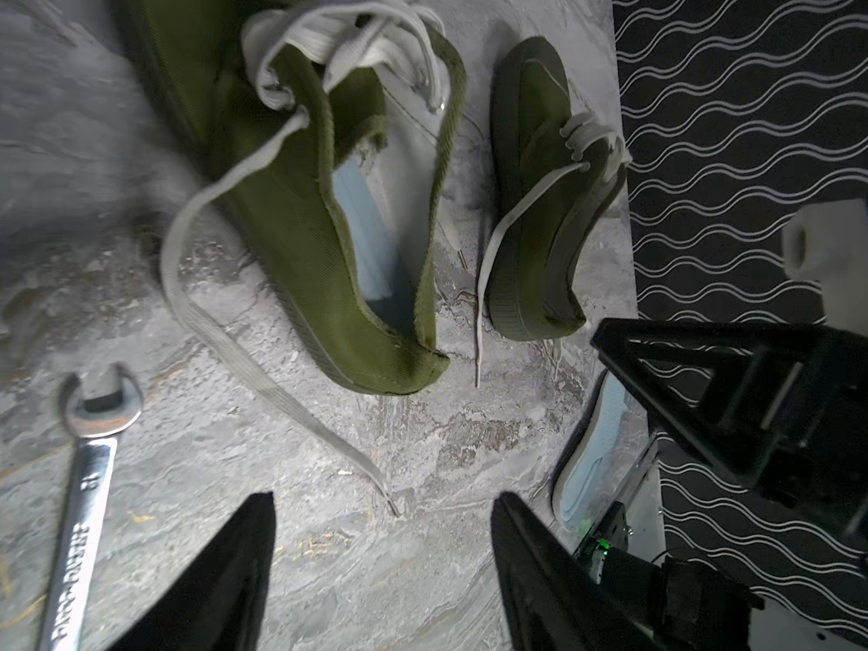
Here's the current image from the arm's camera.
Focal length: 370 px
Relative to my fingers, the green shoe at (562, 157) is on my right.
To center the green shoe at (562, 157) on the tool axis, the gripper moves 14.3 centimetres right and 5.7 centimetres up.
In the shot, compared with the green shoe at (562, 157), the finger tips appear lower.
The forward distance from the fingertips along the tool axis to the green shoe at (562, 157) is 25.3 centimetres.
